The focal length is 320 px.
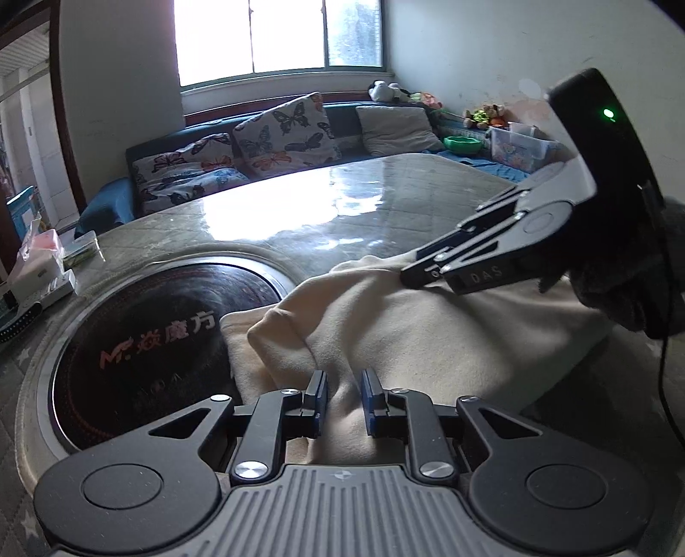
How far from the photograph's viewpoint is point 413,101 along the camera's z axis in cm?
218.3

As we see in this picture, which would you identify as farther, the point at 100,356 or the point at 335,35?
the point at 335,35

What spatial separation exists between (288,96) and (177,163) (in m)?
1.18

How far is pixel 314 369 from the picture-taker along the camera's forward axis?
0.18 m

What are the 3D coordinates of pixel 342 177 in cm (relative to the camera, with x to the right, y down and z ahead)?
(-0.3, -21.1, 51.5)

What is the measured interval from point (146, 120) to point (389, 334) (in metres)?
2.09

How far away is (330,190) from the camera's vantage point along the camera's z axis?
46.2 centimetres

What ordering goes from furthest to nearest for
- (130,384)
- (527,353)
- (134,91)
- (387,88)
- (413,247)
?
1. (387,88)
2. (134,91)
3. (413,247)
4. (130,384)
5. (527,353)

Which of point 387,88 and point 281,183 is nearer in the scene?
point 281,183

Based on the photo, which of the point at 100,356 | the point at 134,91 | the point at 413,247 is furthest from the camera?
the point at 134,91

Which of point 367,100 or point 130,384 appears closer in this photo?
point 130,384

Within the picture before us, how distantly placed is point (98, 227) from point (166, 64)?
3.967 ft

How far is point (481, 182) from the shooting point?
499 millimetres

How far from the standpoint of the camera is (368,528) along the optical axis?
43 millimetres

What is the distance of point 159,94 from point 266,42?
4.179ft

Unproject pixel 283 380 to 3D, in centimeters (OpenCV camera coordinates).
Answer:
(-3.4, 4.4, 17.2)

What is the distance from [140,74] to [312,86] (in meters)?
1.55

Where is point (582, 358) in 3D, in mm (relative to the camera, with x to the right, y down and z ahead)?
(165, 39, 173)

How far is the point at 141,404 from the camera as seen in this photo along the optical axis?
177 millimetres

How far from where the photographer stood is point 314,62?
7.697 ft

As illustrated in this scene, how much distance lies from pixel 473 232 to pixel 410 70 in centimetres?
309.7

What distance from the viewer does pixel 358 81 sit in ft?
8.26

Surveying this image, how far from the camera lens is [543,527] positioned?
0.119 ft
